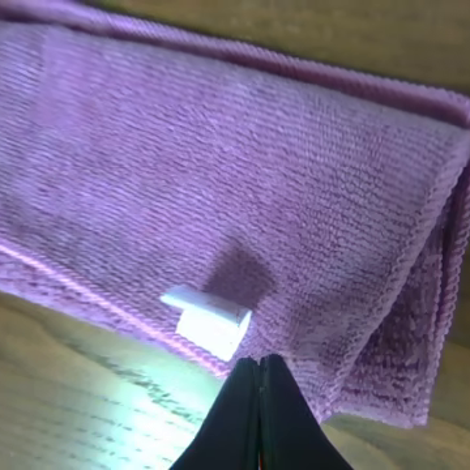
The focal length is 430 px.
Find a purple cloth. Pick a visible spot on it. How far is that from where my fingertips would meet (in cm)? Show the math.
Where the fingertips would meet: pixel (252, 388), depth ≈ 9.5 cm
Purple cloth: pixel (102, 157), depth ≈ 14.9 cm
Ahead = object depth − fingertip depth = 14.9 − 9.5 = 5.4 cm
Right of the fingertips ≈ -5.3 cm
Down from the fingertips ≈ -6.2 cm
Distance = √(ahead² + right² + down²) = √(5.4² + (-5.3)² + (-6.2)²) = 9.8 cm
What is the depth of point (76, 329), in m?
0.161
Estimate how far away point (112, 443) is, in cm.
15.6
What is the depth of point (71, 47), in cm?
15.2
